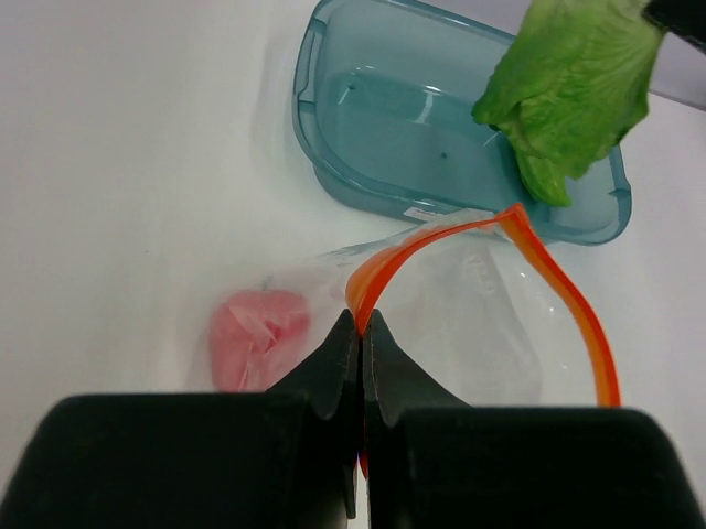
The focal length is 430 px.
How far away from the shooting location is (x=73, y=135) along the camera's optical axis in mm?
381

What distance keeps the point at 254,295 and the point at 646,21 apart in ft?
1.141

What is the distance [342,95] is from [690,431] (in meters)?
0.546

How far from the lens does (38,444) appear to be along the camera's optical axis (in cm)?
3.3

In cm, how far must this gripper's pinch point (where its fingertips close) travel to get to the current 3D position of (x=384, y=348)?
4.4

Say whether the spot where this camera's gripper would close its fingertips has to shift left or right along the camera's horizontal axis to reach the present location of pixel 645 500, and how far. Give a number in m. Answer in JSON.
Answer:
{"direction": "right", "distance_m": 0.019}

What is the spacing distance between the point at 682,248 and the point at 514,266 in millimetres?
286

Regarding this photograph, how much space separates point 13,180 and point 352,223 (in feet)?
0.964

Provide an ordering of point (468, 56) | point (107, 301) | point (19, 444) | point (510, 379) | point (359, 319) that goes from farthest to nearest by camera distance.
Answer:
point (468, 56) > point (510, 379) > point (107, 301) > point (19, 444) > point (359, 319)

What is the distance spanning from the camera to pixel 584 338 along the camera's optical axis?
0.481 metres

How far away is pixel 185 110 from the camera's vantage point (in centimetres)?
42.5

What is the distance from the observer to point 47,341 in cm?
32.1

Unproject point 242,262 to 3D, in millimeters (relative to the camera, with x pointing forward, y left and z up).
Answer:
(388, 105, 2)

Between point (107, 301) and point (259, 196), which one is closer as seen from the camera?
point (107, 301)

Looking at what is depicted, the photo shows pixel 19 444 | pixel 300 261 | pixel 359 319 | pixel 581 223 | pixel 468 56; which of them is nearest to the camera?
pixel 359 319

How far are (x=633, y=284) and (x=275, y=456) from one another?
0.607 metres

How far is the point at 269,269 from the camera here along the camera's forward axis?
1.293 feet

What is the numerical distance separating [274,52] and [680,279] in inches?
23.09

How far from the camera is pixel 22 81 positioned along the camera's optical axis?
15.16 inches

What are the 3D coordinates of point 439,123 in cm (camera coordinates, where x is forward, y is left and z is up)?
(52.4, -9.9, 17.2)

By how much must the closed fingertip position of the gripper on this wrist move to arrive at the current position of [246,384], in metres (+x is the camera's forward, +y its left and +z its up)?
(0.198, 0.091, -0.077)

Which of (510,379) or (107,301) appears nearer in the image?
(107,301)

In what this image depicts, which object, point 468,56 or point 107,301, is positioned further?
point 468,56

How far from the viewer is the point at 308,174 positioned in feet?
1.454

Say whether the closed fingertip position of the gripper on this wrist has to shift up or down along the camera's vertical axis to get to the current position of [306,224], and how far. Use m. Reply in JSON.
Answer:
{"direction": "up", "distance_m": 0.059}

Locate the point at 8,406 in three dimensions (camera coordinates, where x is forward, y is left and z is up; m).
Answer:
(0.300, 0.247, -0.099)

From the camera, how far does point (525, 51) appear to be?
32.2 cm
